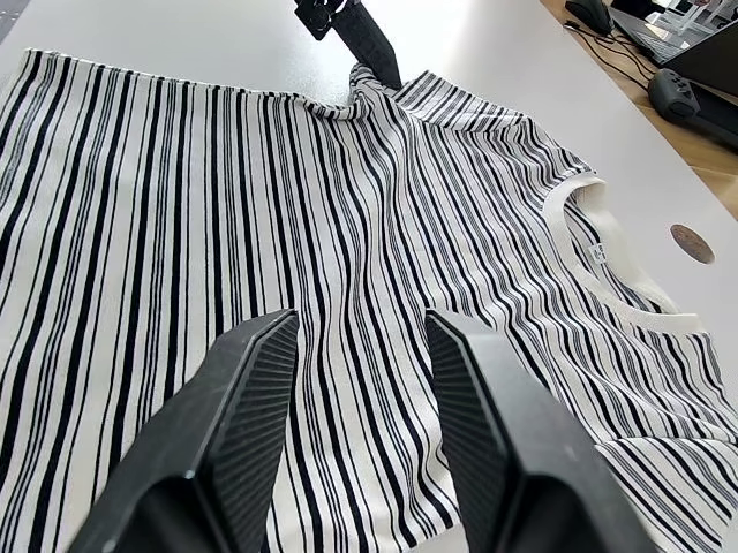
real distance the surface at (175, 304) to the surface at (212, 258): 1.3 inches
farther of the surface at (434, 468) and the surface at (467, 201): The surface at (467, 201)
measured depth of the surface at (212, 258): 7.5 inches
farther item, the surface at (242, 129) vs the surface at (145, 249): The surface at (242, 129)
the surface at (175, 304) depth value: 6.8 inches
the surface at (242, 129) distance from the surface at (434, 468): 9.8 inches
